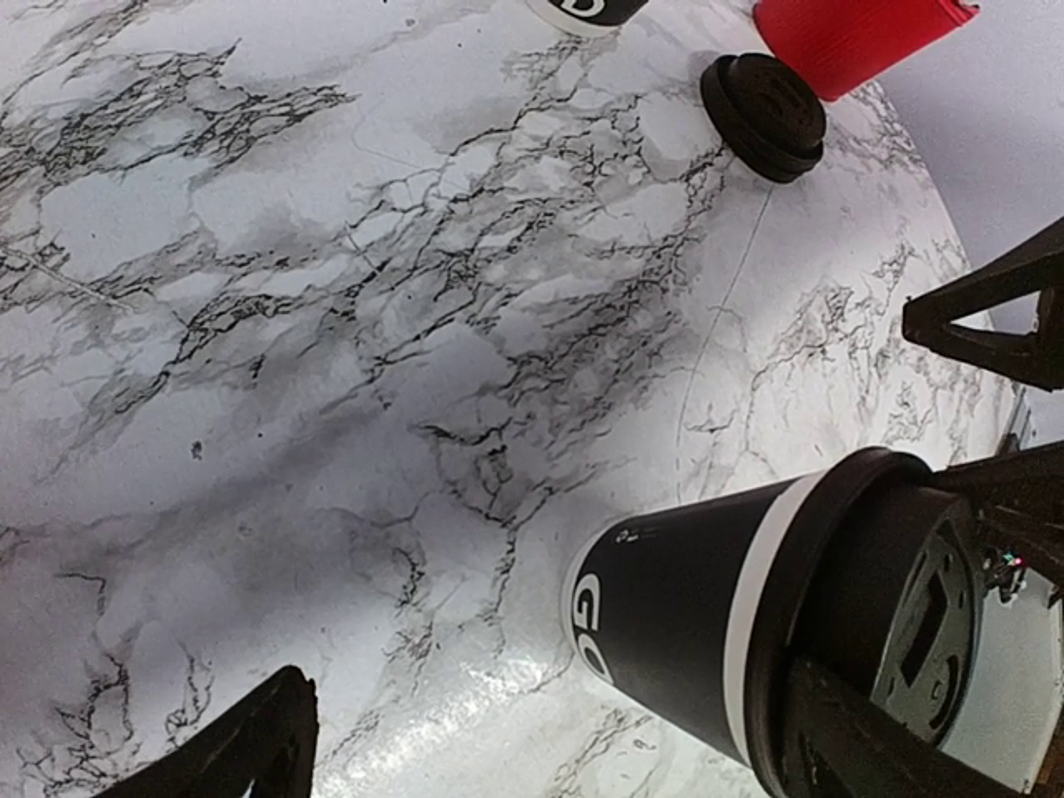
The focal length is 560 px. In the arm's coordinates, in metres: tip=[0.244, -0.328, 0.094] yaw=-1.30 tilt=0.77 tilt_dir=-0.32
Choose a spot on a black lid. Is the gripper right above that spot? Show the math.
Black lid: at (767, 112)
Where the gripper would land: (420, 622)
Offset right in the image ≈ 0.178 m
Offset up in the image ≈ 0.247 m
Image right, in the arm's axes = (cos(yaw), sin(yaw)) = (cos(-1.30), sin(-1.30)) = (0.267, -0.964)
Image up, in the arm's axes = (-sin(yaw), cos(yaw)) = (0.964, 0.267)
Move = offset right × image right + offset up × image up = 0.178 × (0.267, -0.964) + 0.247 × (0.964, 0.267) = (0.286, -0.106) m
Target = tip + move = (0.244, -0.328) + (0.286, -0.106) = (0.530, -0.434) m
Length of the move = √(0.286² + (-0.106)²) = 0.305 m
Lined up (within 0.02 m)? 0.305 ≥ 0.02, so no
